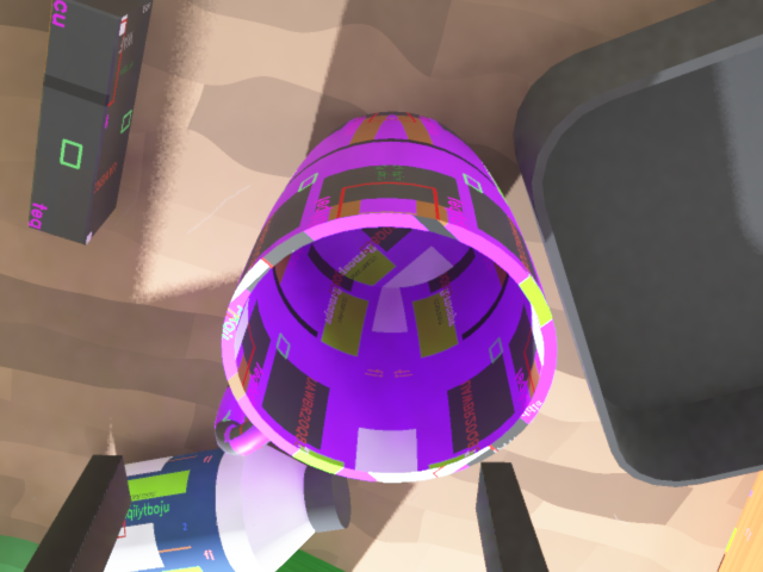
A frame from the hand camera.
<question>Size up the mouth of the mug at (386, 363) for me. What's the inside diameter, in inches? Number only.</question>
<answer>3</answer>
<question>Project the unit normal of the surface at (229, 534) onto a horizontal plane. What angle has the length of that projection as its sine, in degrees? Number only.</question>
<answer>27</answer>
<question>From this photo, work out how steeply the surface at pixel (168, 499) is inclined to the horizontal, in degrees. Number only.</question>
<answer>63</answer>
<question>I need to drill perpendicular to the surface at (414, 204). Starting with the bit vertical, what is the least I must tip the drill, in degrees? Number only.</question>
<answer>90</answer>
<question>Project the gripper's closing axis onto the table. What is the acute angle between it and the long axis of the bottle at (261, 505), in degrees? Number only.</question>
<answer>16</answer>
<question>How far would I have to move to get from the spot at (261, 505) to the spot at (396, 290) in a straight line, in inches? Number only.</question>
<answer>4</answer>
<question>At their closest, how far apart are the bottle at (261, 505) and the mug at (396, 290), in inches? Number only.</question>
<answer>2</answer>
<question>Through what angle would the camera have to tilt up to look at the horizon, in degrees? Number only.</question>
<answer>59</answer>
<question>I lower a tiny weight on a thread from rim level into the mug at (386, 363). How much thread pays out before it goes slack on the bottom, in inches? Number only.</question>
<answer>4</answer>
